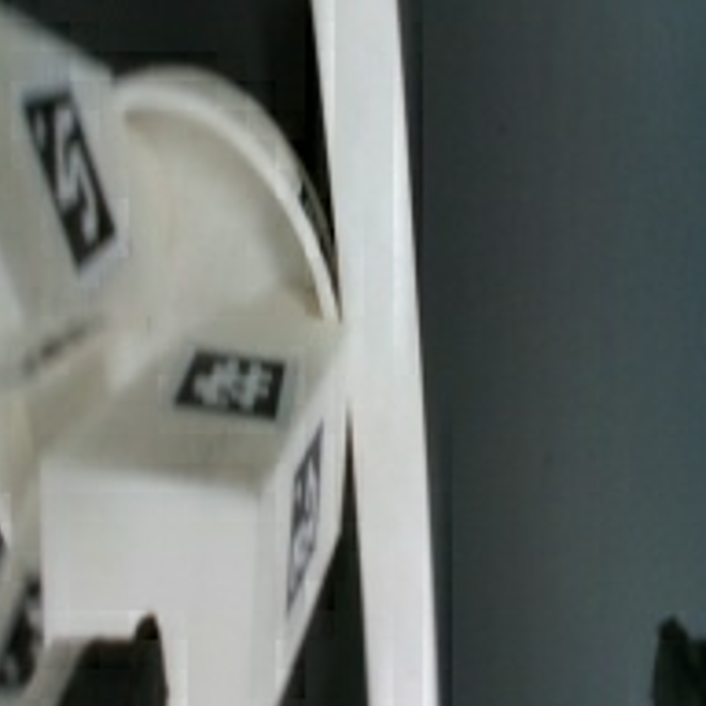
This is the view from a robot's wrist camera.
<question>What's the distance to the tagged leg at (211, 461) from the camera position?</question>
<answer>10.2 cm</answer>
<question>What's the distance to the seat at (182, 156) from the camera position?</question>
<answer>16.3 cm</answer>
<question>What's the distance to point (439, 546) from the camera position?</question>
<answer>20.2 cm</answer>
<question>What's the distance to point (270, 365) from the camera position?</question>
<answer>13.1 cm</answer>
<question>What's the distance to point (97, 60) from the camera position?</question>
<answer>17.3 cm</answer>
